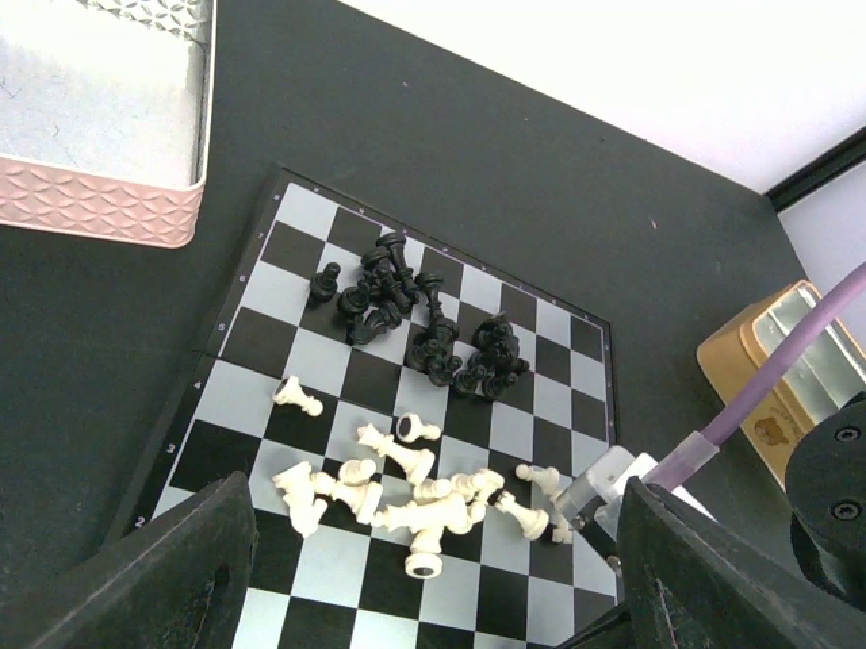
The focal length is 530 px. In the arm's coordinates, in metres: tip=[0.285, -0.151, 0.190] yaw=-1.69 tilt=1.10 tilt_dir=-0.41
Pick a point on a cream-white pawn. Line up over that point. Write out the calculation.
Cream-white pawn: pixel (287, 395)
Going straight down, the gripper lands at: (241, 594)
Offset right in the picture ≈ 0.002 m
Offset up in the picture ≈ 0.086 m
Picture right, in the arm's axes = (cos(yaw), sin(yaw)) = (cos(-1.69), sin(-1.69)) = (-0.119, -0.993)
Picture up, in the arm's axes = (-sin(yaw), cos(yaw)) = (0.993, -0.119)
Move = offset right × picture right + offset up × picture up = 0.002 × (-0.119, -0.993) + 0.086 × (0.993, -0.119) = (0.085, -0.012) m
New position = tip + move = (0.285, -0.151) + (0.085, -0.012) = (0.370, -0.163) m
Length of the move = √(0.085² + (-0.012)²) = 0.086 m
Lined up to begin with (within 0.02 m)? 0.086 ≥ 0.02, so no
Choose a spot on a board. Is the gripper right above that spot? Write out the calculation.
Board: pixel (334, 588)
Going straight down, the gripper lands at: (241, 594)
Offset right in the picture ≈ 0.040 m
Offset up in the picture ≈ 0.005 m
Picture right, in the arm's axes = (cos(yaw), sin(yaw)) = (cos(-1.69), sin(-1.69)) = (-0.119, -0.993)
Picture up, in the arm's axes = (-sin(yaw), cos(yaw)) = (0.993, -0.119)
Move = offset right × picture right + offset up × picture up = 0.040 × (-0.119, -0.993) + 0.005 × (0.993, -0.119) = (0.000, -0.040) m
New position = tip + move = (0.285, -0.151) + (0.000, -0.040) = (0.285, -0.191) m
Length of the move = √(0.000² + (-0.040)²) = 0.040 m
Lined up (within 0.02 m)? 0.040 ≥ 0.02, so no
